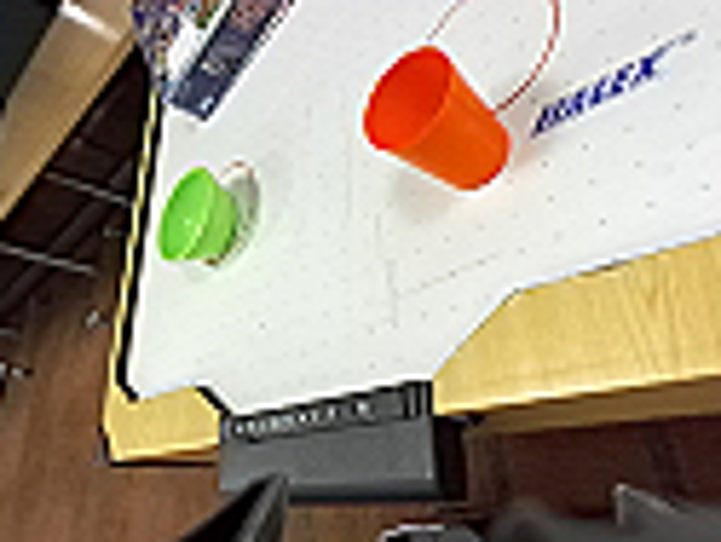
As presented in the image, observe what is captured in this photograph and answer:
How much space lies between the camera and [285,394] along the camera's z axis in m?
0.452

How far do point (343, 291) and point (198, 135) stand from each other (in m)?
0.425

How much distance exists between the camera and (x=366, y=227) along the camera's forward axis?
43.8 cm

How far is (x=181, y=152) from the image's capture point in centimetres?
76.8

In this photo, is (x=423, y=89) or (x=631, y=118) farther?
(x=423, y=89)

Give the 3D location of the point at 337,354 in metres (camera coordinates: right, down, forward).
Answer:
(-0.018, 0.067, 0.419)

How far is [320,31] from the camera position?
22.96 inches

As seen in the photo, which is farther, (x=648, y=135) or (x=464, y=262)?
(x=464, y=262)

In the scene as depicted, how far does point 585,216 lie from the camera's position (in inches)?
11.80

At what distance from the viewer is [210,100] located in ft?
2.317

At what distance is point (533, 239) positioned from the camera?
32.0cm

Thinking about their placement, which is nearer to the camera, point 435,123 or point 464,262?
point 435,123

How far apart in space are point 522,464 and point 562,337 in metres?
0.893

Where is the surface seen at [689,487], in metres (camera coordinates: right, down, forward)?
(0.544, 0.359, 0.842)

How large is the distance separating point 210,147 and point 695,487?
36.34 inches

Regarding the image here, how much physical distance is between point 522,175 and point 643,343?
14.0 cm

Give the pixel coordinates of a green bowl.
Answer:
[204, 216]

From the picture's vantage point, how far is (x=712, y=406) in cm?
25.5

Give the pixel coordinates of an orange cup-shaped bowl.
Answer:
(435,118)
